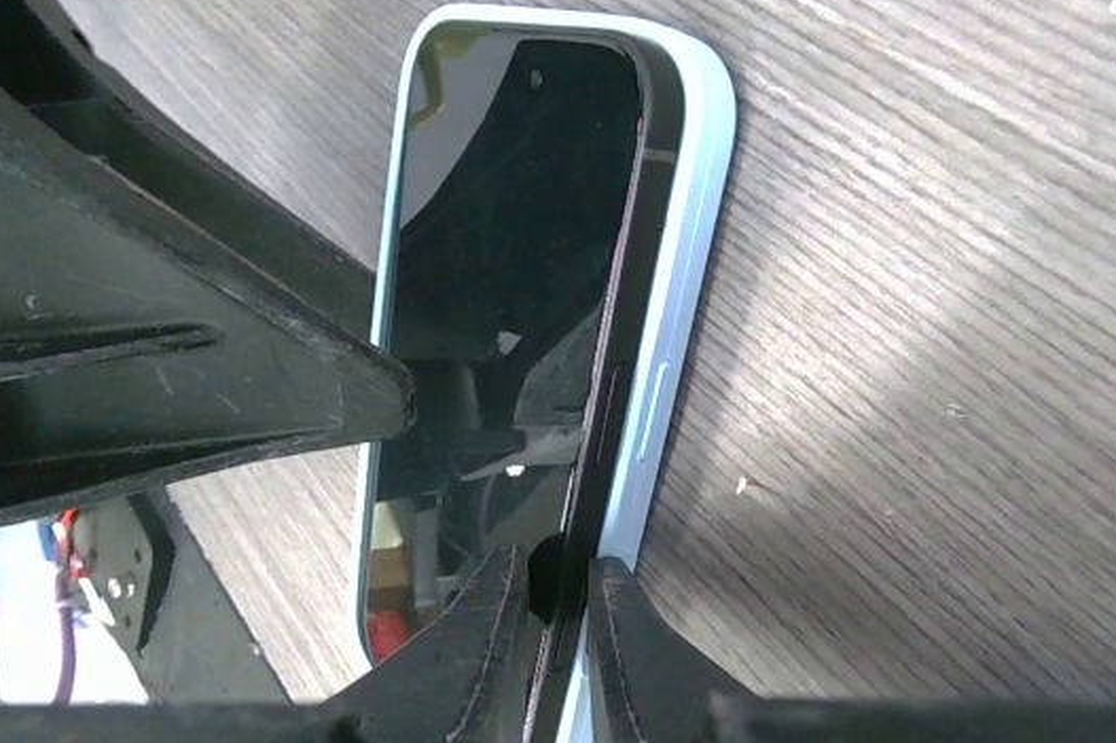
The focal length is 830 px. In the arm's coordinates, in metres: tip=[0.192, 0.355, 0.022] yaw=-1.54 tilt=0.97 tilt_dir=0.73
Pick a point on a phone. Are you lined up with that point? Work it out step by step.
Phone: at (562, 142)
Where the gripper would land if lowered straight down: (557, 575)
Offset right in the image: about 0.004 m
Offset up in the image: about 0.073 m
Image right, in the arm's axes = (cos(yaw), sin(yaw)) = (cos(-1.54), sin(-1.54)) = (0.031, -1.000)
Image up, in the arm's axes = (-sin(yaw), cos(yaw)) = (1.000, 0.031)
Move = offset right * image right + offset up * image up = 0.004 * (0.031, -1.000) + 0.073 * (1.000, 0.031) = (0.073, -0.002) m
New position = tip + move = (0.192, 0.355) + (0.073, -0.002) = (0.265, 0.353) m
Length of the move = sqrt(0.073^2 + (-0.002)^2) = 0.073 m
Lined up (within 0.02 m)? 0.073 >= 0.02, so no
